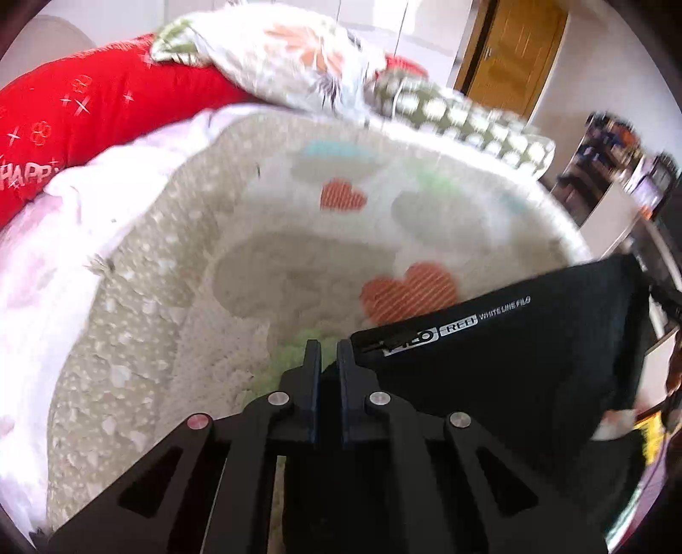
When the heart-print quilt at pixel (273, 273) and pixel (193, 96) are compared by distance to the camera, the closer is the heart-print quilt at pixel (273, 273).
The direct distance between the black pants at pixel (533, 362) and pixel (472, 332) works out to 8 centimeters.
From the heart-print quilt at pixel (273, 273) to pixel (269, 344) it is 6 centimeters.
The camera is separated from pixel (293, 59) by 30 centimeters.
The distance between the camera and the black pants at pixel (533, 362) comes out to 17 centimeters.
The depth of pixel (186, 333) is 16 centimeters.
